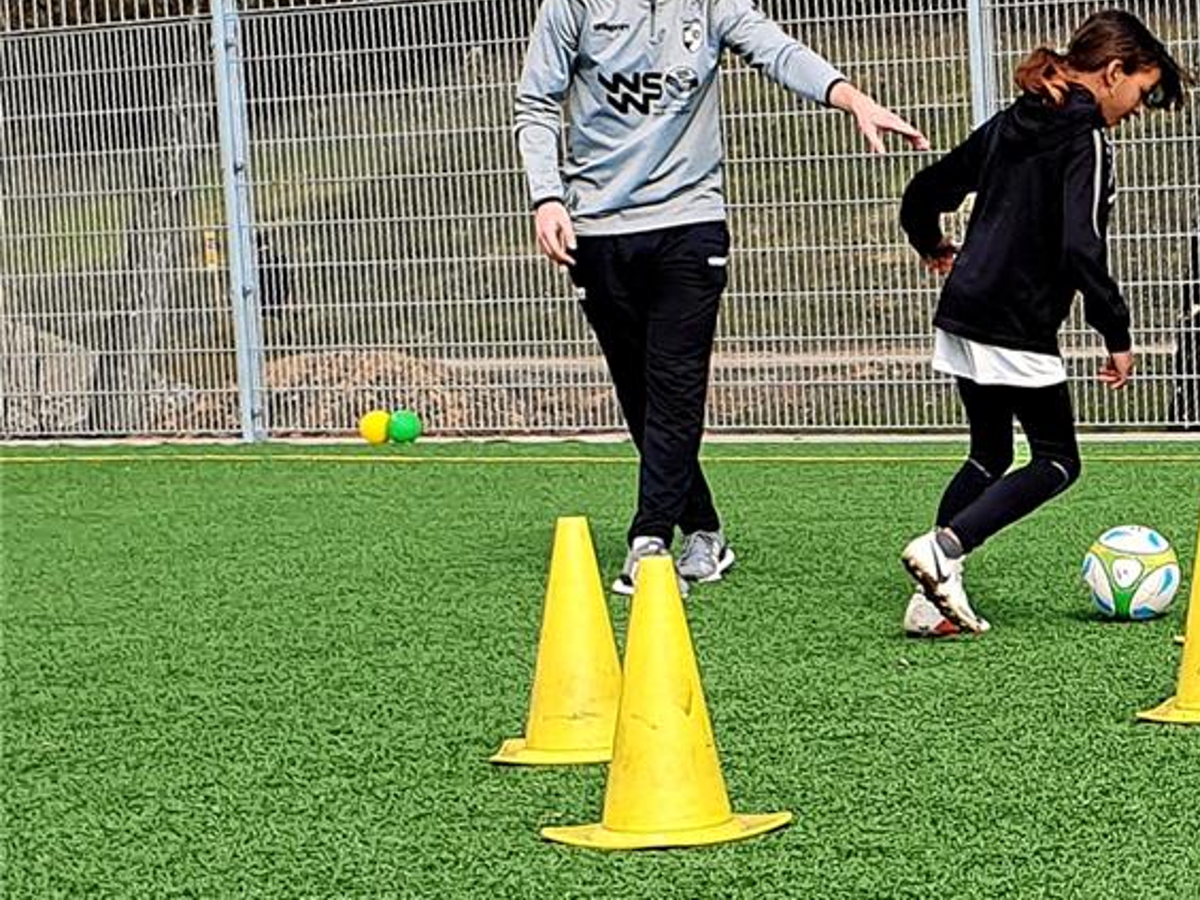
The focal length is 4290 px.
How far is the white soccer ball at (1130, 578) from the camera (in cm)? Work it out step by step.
Edges: (1081, 572), (1181, 572)
Real span ~ 25.6 cm
Apparent span = 1181 - 1081 = 100 px
Distance = focal length * real span / apparent span = 4290 * 25.6 / 100 = 1098.2 cm
